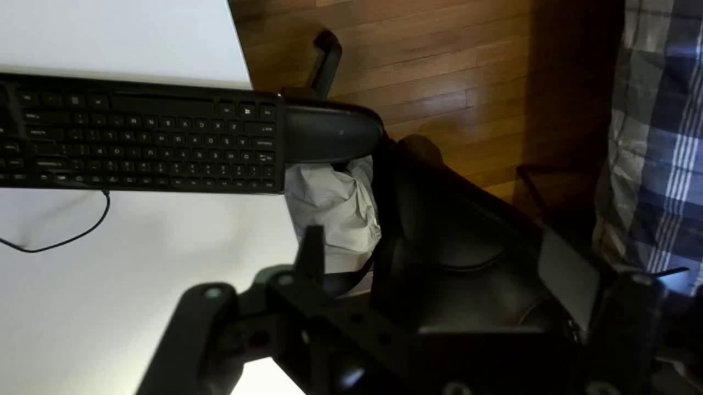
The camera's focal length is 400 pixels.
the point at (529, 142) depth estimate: 146.9 centimeters.
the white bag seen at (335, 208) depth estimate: 79.6 centimeters.
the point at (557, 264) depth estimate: 14.7 centimeters.
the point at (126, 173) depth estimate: 50.3 centimeters.
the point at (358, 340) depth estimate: 8.4 centimeters.
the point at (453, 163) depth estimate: 147.0 centimeters.
